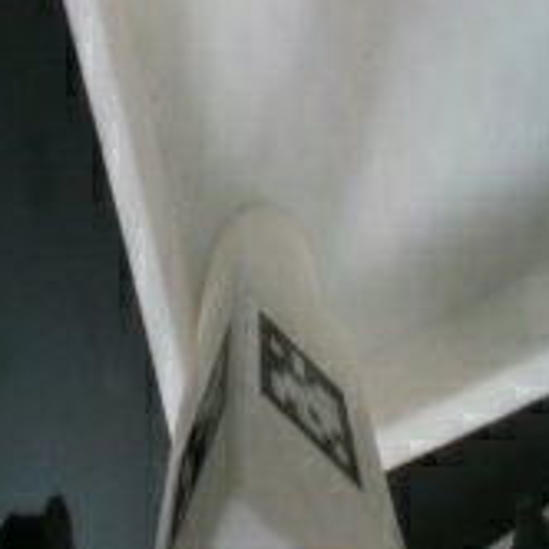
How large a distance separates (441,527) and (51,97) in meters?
0.14

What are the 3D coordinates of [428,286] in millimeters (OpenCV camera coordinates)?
(46, 2, 159)

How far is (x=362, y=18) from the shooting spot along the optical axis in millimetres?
143

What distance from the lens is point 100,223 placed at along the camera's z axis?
0.15 metres

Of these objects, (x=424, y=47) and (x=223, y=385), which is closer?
(x=223, y=385)

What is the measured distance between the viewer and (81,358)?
0.524 feet

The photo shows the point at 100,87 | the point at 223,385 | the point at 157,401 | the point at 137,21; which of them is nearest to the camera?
the point at 223,385

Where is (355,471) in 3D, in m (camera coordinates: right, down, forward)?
(0.014, 0.019, 0.089)

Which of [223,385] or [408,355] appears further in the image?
[408,355]

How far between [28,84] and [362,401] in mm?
103

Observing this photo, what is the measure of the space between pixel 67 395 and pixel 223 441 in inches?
4.04

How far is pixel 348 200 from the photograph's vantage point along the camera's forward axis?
0.501ft

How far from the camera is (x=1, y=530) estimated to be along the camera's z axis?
7.5cm

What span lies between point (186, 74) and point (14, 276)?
6.2 cm

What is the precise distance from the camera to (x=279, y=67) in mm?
145

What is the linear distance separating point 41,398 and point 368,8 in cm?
11.8

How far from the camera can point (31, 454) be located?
165 mm

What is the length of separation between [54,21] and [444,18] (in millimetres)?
106

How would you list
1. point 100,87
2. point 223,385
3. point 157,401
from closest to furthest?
point 223,385 < point 100,87 < point 157,401

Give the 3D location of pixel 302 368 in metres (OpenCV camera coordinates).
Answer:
(0.005, 0.010, 0.100)

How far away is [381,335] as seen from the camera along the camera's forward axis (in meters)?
0.16

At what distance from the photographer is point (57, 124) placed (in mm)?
146

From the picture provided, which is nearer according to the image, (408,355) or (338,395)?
(338,395)
